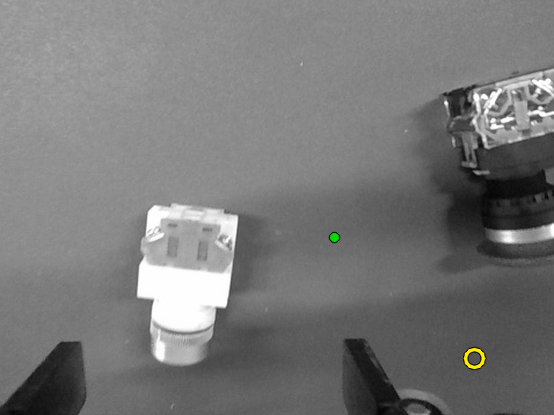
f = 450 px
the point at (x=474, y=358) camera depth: 23 cm
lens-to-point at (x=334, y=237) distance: 21 cm
